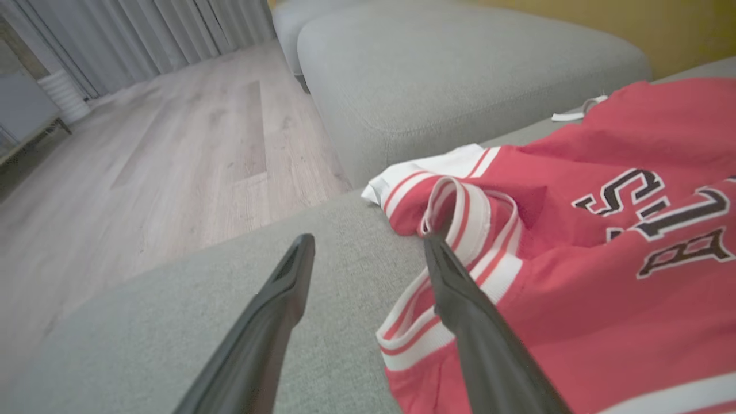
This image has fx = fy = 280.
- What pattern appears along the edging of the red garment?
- The edging has red and white stripes.
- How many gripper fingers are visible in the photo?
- Two gripper fingers
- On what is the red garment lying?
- The red garment is lying on a grey upholstered seat.
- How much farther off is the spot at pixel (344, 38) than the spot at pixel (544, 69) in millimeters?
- ~325 mm
